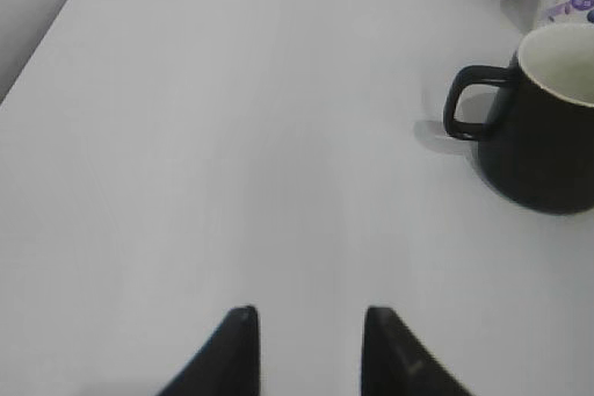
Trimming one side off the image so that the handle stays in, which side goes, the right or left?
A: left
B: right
A
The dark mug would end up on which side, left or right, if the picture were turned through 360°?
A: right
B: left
A
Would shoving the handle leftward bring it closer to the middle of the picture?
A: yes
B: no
A
